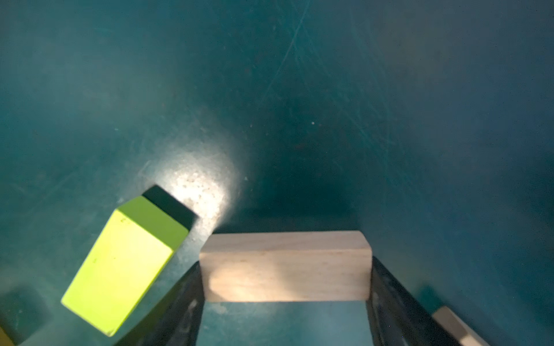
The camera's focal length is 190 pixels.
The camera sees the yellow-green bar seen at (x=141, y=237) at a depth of 8.5 cm.
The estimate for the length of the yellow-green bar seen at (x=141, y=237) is 6.4 cm.
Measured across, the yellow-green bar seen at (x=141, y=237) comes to 3.0 cm.
